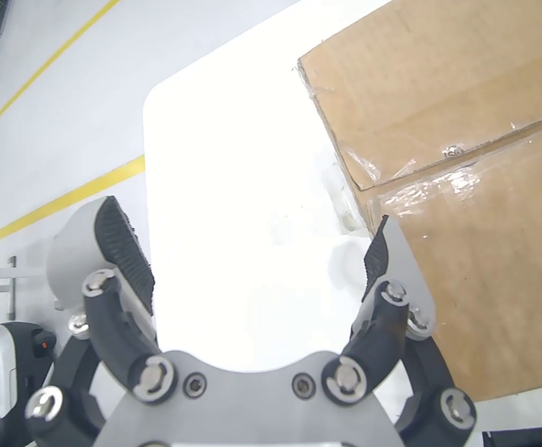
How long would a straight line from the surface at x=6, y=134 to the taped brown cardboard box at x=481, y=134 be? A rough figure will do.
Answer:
about 11 ft
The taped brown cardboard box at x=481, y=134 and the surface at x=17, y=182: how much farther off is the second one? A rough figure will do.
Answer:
about 6 ft
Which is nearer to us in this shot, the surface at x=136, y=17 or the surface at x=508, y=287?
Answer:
the surface at x=508, y=287
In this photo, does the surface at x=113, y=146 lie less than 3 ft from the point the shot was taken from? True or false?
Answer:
false
